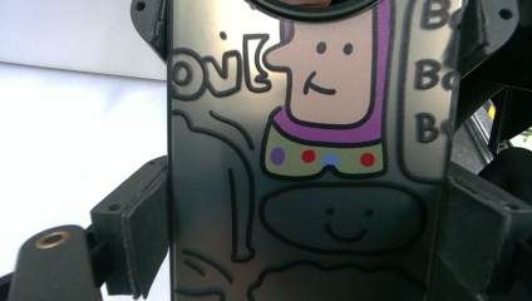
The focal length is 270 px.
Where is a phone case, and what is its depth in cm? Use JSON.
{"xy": [313, 89], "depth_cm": 7.2}
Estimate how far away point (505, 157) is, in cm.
28.9
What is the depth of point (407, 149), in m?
0.073
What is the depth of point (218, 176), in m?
0.077
